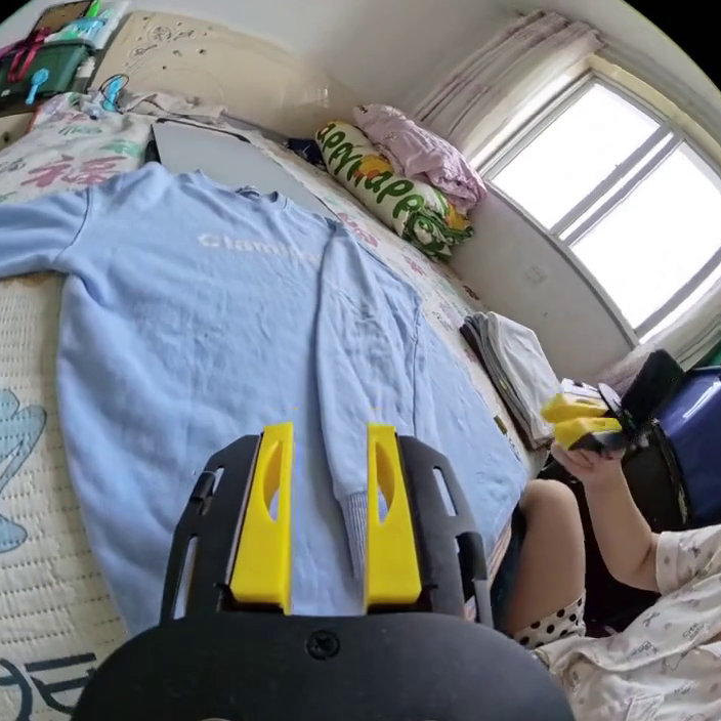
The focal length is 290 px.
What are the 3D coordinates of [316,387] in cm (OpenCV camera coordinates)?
(-6.1, 3.8, 40.6)

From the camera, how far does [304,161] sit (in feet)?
7.71

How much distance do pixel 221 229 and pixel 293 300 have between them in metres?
0.27

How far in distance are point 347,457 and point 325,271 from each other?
1.496ft

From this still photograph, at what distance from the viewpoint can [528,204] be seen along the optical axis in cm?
250.9

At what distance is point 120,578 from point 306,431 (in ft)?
0.85

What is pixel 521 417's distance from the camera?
1034 mm

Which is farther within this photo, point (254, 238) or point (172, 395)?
point (254, 238)

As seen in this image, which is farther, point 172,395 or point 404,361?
point 404,361

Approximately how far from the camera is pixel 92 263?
0.974ft

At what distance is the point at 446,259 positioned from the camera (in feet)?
8.64

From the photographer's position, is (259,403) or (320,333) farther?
(320,333)

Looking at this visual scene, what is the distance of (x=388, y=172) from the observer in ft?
6.63

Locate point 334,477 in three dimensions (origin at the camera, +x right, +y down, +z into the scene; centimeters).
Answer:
(-2.9, 13.3, 31.1)

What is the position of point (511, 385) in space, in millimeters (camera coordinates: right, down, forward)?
(618, 80, 1103)

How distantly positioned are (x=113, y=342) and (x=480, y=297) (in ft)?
8.93

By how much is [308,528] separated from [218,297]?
1.161 ft

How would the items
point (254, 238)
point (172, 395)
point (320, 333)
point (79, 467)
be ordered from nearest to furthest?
point (79, 467), point (172, 395), point (320, 333), point (254, 238)

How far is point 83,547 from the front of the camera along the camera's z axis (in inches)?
5.38

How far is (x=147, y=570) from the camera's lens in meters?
0.15

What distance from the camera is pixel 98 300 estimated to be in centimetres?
27.4

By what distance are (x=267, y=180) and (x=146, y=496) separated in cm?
125.4

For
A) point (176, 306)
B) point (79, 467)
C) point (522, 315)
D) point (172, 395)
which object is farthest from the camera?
point (522, 315)
